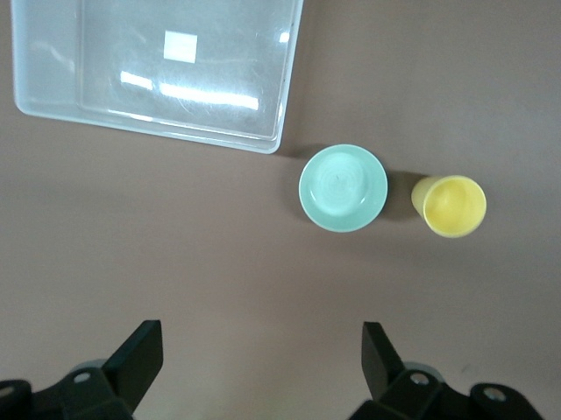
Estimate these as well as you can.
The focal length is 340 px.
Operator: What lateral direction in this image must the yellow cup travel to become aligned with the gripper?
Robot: Left.
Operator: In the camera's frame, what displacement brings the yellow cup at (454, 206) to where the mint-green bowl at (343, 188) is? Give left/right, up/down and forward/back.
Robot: 147 mm to the left, 27 mm up and 38 mm forward.
